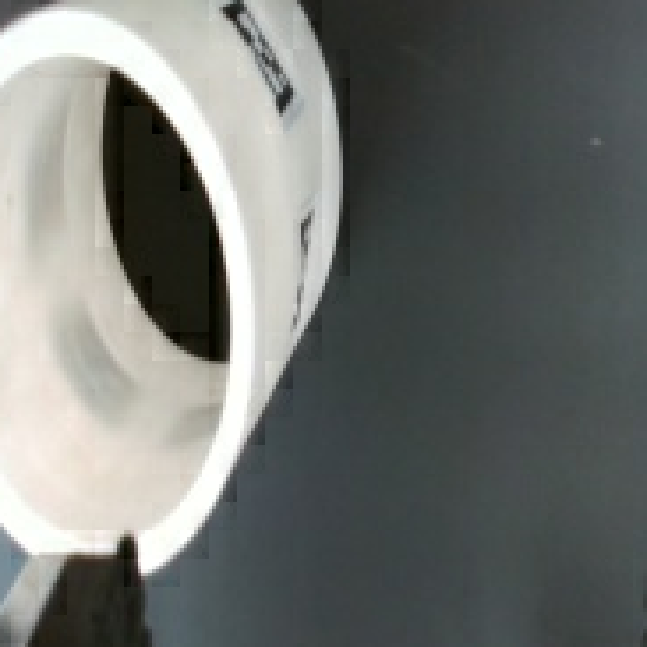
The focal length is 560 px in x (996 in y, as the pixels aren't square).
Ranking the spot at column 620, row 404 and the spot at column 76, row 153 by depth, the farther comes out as the spot at column 620, row 404.
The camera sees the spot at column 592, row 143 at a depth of 19 centimeters.
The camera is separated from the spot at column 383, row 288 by 20 centimeters.
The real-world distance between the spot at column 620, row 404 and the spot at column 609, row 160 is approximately 5 centimeters.
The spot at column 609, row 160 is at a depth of 19 centimeters.
